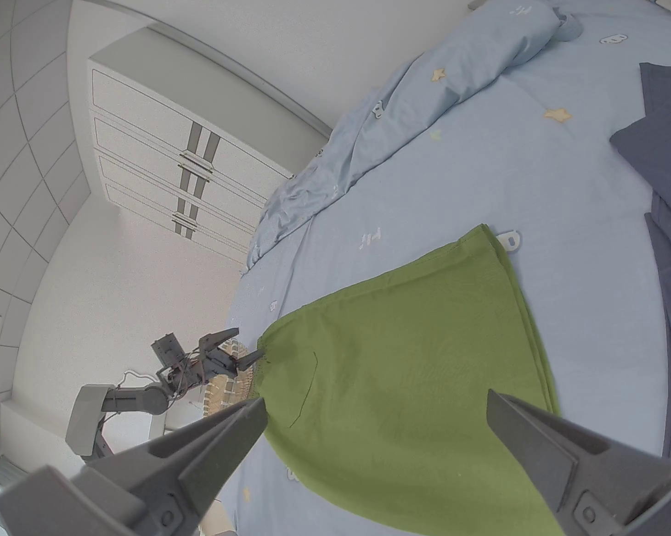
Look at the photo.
Input: For this photo, is point 219,220 or point 292,169 closer to the camera?
Output: Point 292,169.
Input: For this image, determine the depth of point 251,261.
Output: About 124 centimetres.
Input: From this vantage point, how far off is point 286,81?
Output: About 131 centimetres.
Input: is point 437,277 further away than 40 centimetres from cam
Output: No.
